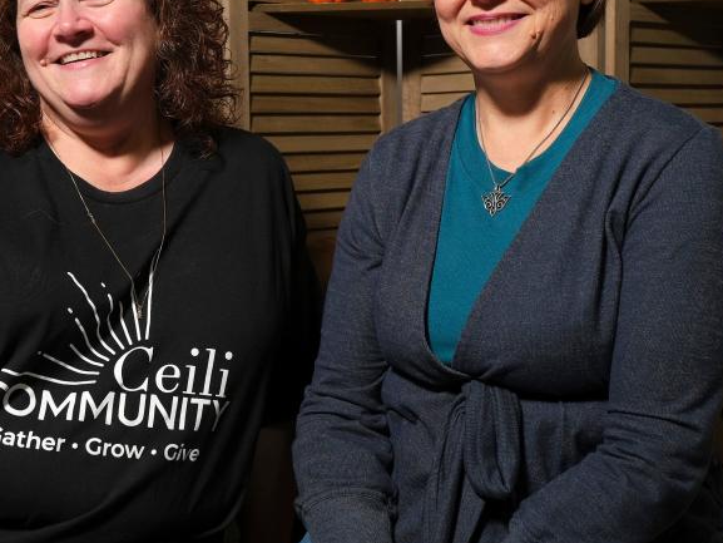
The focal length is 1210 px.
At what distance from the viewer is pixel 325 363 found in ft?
5.02

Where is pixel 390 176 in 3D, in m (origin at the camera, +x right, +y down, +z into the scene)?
(0.04, -0.12, 1.52)

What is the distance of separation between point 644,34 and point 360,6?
603 mm

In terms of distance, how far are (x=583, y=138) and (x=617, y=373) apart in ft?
0.87

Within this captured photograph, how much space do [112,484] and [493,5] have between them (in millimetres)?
713

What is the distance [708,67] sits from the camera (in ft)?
9.11

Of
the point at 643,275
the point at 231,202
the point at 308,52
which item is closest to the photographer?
the point at 643,275

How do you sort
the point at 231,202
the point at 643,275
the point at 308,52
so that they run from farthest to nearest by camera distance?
the point at 308,52 → the point at 231,202 → the point at 643,275

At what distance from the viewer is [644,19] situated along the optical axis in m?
2.58

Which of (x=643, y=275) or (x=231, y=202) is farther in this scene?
(x=231, y=202)

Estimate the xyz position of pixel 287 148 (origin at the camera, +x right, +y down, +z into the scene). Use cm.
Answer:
(-16, -27, 263)

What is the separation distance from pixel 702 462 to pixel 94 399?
2.27ft

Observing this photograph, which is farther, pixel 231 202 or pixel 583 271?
pixel 231 202

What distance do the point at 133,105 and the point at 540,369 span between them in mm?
632

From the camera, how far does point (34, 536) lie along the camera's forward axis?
1.41m

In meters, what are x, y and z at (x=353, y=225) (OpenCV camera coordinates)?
(-0.01, -0.06, 1.54)

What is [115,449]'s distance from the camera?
56.4 inches

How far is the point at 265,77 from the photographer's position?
8.41ft

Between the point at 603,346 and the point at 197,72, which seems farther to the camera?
the point at 197,72

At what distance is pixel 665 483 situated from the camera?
1.28 metres

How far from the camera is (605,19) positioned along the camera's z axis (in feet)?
8.29

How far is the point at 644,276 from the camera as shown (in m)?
1.29

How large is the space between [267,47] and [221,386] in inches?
48.9
